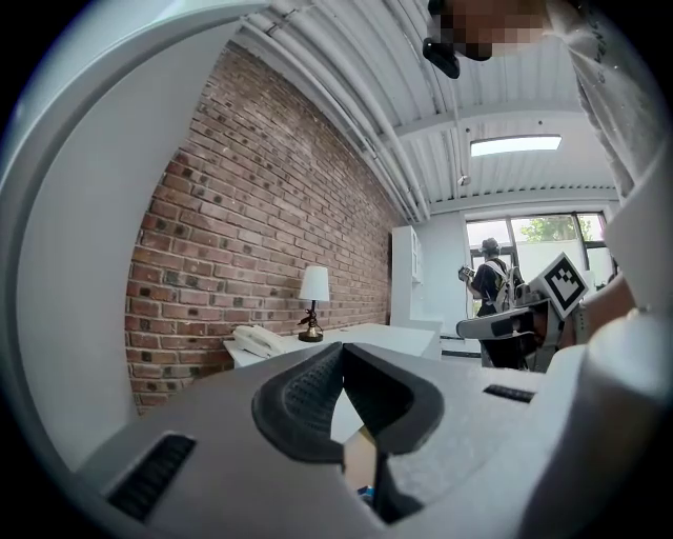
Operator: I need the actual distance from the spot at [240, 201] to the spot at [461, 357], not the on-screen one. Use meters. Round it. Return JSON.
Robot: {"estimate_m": 3.39}
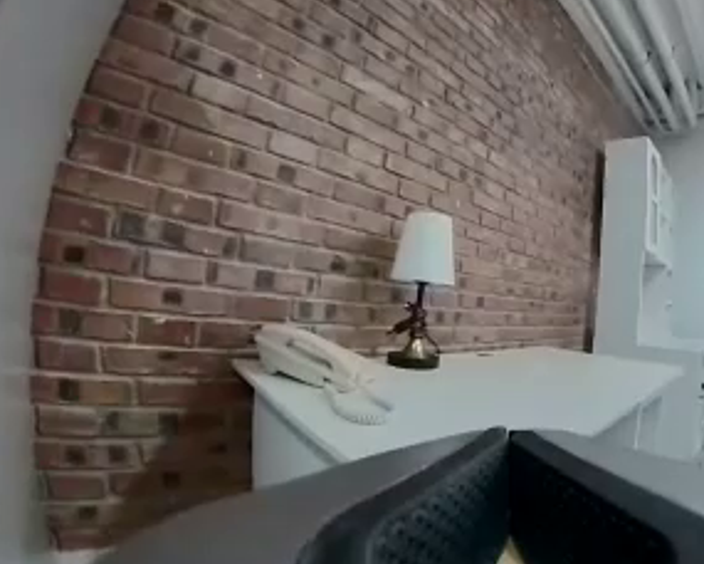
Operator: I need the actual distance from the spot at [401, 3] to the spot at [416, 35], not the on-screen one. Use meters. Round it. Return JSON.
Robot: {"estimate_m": 0.10}
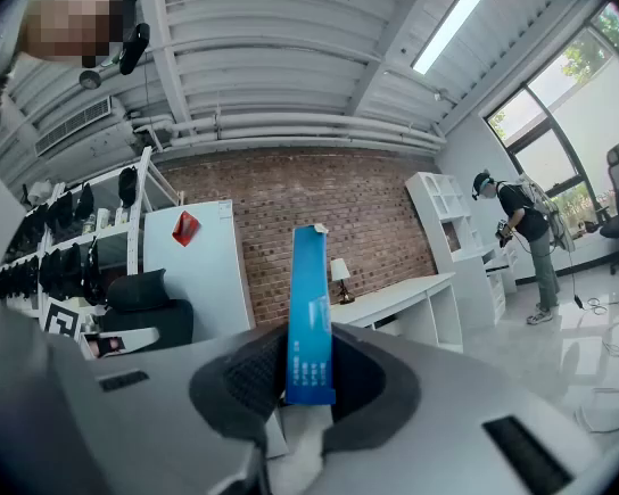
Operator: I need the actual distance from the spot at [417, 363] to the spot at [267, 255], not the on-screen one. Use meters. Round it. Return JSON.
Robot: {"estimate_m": 1.45}
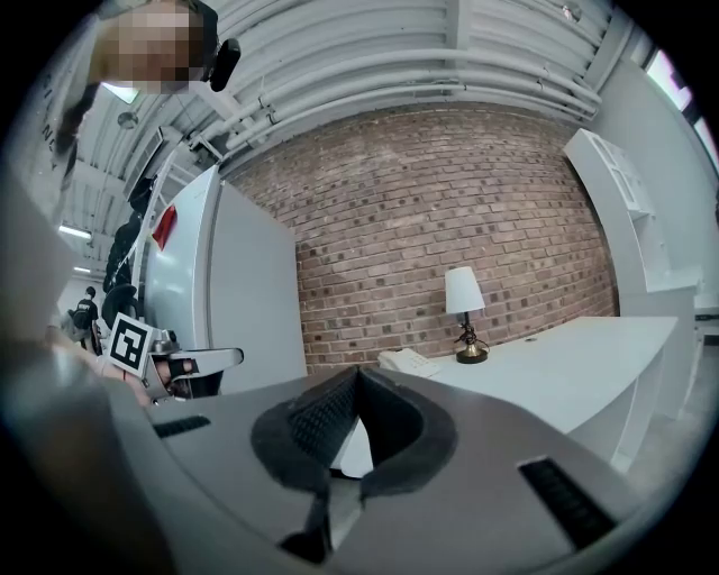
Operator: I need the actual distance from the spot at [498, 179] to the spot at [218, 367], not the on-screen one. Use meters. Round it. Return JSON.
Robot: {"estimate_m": 1.37}
